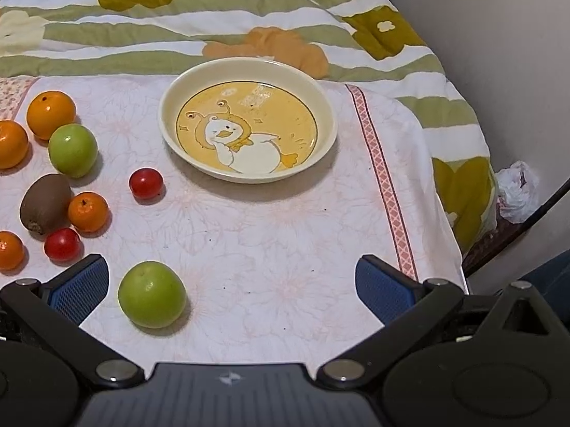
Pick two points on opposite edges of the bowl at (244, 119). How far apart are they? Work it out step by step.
True size ~ 19.3 cm
Edge pixels: (159, 120), (335, 120)
Apparent size = 335 - 159 = 176 px
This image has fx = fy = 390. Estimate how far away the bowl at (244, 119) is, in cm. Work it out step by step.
Depth = focal length * true size / apparent size = 390 * 19.3 / 176 = 42.8 cm
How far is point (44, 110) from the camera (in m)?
0.400
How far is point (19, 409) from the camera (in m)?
0.042
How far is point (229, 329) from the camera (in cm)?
29.6
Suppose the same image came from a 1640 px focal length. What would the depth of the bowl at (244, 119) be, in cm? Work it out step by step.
Depth = focal length * true size / apparent size = 1640 * 19.3 / 176 = 179.8 cm
